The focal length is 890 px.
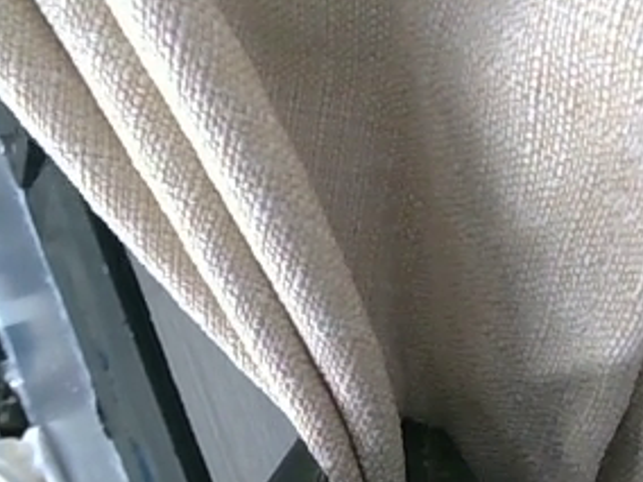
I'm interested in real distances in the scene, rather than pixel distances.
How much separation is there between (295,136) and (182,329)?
6.71 inches

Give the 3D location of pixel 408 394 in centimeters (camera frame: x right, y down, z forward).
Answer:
(1.3, 2.4, 13.4)

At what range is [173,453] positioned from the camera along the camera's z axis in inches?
13.80

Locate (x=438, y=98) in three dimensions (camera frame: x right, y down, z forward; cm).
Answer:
(1.5, -1.8, 11.7)

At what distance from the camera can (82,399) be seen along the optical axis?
19.30 inches

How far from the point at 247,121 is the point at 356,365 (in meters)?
0.03

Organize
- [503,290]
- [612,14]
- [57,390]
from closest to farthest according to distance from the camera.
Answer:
[612,14], [503,290], [57,390]

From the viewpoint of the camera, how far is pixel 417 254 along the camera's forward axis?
12.8 cm

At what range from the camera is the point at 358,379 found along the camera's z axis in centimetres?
10.7

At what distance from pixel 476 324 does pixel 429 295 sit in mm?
10

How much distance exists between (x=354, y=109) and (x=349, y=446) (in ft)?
0.15

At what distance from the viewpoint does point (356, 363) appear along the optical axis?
106mm

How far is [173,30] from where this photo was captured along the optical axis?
0.324 feet

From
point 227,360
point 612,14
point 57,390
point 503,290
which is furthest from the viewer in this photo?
point 57,390

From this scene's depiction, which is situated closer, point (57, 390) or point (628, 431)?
point (628, 431)

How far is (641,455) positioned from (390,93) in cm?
5.9

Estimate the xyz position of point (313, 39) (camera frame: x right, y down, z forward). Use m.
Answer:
(-0.001, -0.028, 0.127)

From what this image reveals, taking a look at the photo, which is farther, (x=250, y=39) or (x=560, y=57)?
(x=250, y=39)

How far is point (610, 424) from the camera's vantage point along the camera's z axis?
102mm

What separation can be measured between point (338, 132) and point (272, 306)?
32 mm

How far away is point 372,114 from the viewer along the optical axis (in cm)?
12.7

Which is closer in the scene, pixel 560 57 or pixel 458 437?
pixel 560 57

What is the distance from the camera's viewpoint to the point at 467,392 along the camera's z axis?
122 millimetres
